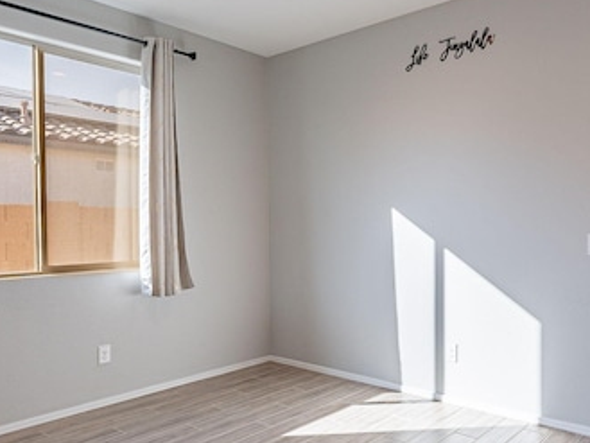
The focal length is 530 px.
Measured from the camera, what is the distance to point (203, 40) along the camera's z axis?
448 centimetres

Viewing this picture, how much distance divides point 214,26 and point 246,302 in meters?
2.27

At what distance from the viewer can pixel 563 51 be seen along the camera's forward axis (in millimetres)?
3020

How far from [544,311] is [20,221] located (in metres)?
3.30

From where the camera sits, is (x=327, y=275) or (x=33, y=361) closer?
(x=33, y=361)

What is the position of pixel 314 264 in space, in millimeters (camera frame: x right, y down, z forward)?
(192, 373, 4575)

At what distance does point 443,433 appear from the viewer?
305cm

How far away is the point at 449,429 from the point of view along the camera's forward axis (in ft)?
10.2

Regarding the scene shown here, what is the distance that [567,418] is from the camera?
2955 mm

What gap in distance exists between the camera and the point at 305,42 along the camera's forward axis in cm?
454

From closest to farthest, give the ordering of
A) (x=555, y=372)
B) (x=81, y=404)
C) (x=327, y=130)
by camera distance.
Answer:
(x=555, y=372), (x=81, y=404), (x=327, y=130)

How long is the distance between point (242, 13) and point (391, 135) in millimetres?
1386

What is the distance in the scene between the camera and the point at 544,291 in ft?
10.1

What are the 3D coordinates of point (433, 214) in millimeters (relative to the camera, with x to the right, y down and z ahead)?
(997, -50, 3699)

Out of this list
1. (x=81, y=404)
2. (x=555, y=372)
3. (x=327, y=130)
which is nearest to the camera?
(x=555, y=372)

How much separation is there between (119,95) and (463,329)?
2.97 metres

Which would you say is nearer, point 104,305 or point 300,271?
point 104,305

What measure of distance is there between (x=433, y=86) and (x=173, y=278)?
7.60ft

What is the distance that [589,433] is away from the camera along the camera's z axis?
2855 mm

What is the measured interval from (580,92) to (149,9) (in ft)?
9.72

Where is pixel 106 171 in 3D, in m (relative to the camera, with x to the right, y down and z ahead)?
(-1.31, -0.35, 4.02)

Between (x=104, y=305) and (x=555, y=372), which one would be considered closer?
(x=555, y=372)

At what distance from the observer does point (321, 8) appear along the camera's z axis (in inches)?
151
